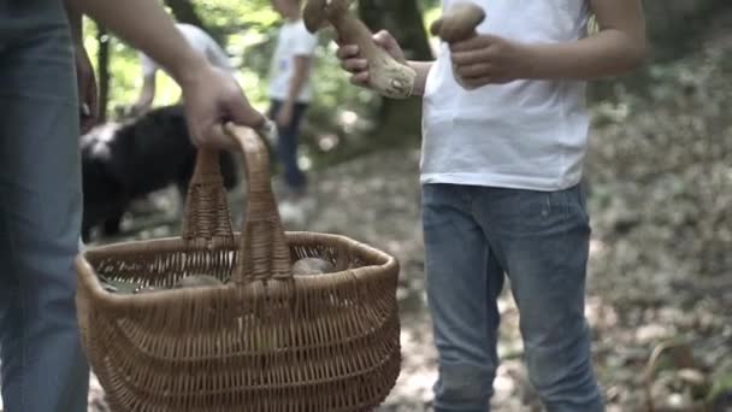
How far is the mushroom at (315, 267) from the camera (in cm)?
195.7
